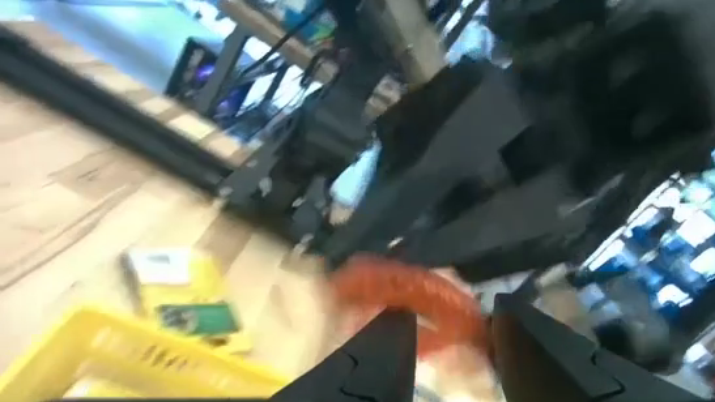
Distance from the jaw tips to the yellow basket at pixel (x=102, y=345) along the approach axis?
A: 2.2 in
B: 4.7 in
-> B
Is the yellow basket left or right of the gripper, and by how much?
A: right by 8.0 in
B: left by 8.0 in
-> B
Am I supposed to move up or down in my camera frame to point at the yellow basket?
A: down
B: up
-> A
